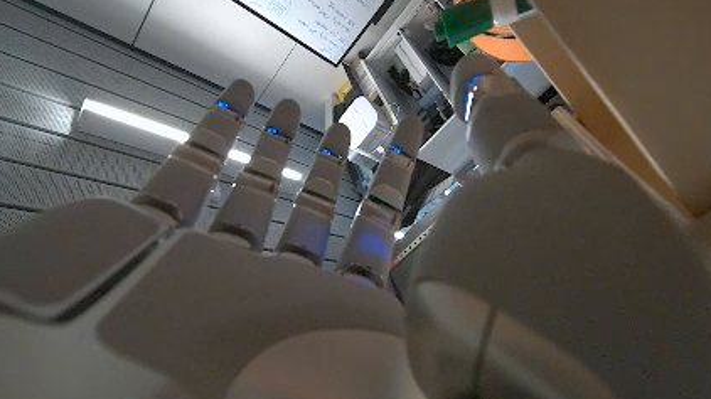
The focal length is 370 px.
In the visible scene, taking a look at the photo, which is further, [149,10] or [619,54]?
[149,10]

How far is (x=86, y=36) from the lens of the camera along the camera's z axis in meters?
2.044

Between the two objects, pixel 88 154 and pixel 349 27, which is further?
pixel 349 27

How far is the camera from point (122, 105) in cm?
195.8

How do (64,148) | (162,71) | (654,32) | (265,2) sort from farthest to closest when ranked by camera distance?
(162,71) > (265,2) > (64,148) > (654,32)

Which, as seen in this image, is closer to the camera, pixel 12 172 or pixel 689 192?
pixel 689 192

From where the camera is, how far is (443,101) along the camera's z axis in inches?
91.88

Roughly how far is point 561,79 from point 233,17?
8.138 ft

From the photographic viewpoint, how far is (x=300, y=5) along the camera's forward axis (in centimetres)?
212.2

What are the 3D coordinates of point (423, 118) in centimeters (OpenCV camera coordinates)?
(45.3, -50.1, 243.2)

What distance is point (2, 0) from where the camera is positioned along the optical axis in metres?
1.805

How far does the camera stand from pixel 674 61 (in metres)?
0.098

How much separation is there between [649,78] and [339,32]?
241.2 cm

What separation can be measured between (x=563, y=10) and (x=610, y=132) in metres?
0.120

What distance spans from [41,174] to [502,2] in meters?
1.861

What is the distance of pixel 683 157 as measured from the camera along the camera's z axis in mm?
106

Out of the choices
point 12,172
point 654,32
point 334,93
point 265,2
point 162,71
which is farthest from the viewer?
point 334,93

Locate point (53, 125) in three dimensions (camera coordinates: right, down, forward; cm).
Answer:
(-132.1, -30.5, 163.7)

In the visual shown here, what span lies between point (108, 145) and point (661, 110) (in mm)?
2094

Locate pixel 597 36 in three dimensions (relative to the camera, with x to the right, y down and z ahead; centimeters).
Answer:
(6.8, -4.3, 10.1)

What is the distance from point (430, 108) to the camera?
2402mm

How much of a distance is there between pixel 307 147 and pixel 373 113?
82.9 cm

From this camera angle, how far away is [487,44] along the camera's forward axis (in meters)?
0.301
